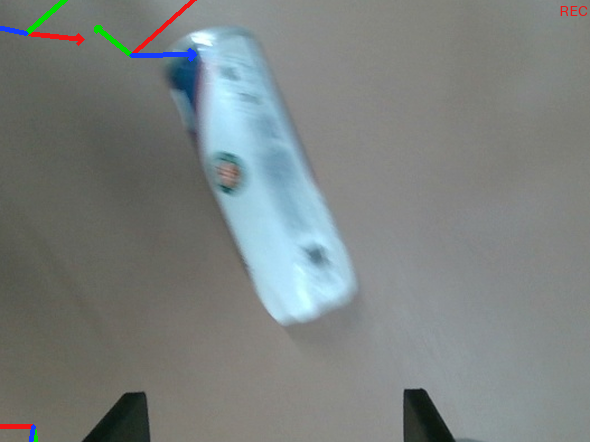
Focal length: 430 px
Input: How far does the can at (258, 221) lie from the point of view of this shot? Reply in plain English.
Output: The can at (258, 221) is at a depth of 32.8cm.
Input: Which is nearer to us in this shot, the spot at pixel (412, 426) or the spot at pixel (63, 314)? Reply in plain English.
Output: Between the spot at pixel (412, 426) and the spot at pixel (63, 314), the one that comes first in depth is the spot at pixel (412, 426).
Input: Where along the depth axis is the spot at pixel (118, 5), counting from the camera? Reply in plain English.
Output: By my estimate, the spot at pixel (118, 5) is 37.2cm from the camera.
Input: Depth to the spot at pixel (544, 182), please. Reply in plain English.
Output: In this image, the depth of the spot at pixel (544, 182) is roughly 36.0cm.
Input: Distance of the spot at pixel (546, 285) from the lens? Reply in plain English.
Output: The range from the camera to the spot at pixel (546, 285) is 35.9cm.
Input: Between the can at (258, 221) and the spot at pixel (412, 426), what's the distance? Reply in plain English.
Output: The direct distance between the can at (258, 221) and the spot at pixel (412, 426) works out to 21.6cm.
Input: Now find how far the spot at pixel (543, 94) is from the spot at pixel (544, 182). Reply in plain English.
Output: The spot at pixel (543, 94) lies at a distance from the spot at pixel (544, 182) of about 7.4cm.
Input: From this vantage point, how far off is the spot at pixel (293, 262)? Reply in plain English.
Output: Along the camera's viewing axis, the spot at pixel (293, 262) is 32.3cm out.
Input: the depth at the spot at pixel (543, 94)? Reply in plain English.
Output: The camera depth at the spot at pixel (543, 94) is 36.1cm.
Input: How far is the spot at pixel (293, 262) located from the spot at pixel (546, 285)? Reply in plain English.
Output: As the crow flies, the spot at pixel (293, 262) to the spot at pixel (546, 285) is 21.8cm.
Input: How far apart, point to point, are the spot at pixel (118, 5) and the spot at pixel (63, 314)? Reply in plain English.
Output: Between the spot at pixel (118, 5) and the spot at pixel (63, 314), the distance is 26.8cm.
